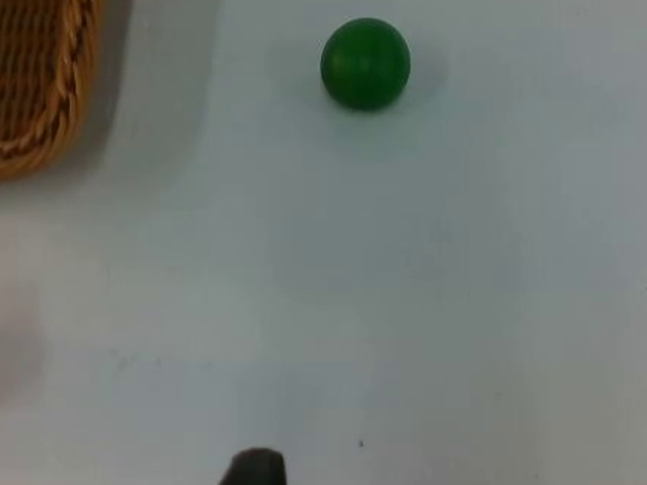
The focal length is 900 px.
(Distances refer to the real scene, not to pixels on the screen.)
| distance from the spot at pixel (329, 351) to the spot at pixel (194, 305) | 7 centimetres |
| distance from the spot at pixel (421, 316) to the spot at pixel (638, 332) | 10 centimetres |
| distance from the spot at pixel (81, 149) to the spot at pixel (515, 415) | 25 centimetres |
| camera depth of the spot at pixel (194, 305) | 42 centimetres |
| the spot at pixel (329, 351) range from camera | 41 centimetres |
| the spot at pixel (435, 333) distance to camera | 41 centimetres |
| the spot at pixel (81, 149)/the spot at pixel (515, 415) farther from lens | the spot at pixel (81, 149) |
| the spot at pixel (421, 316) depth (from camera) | 41 centimetres |
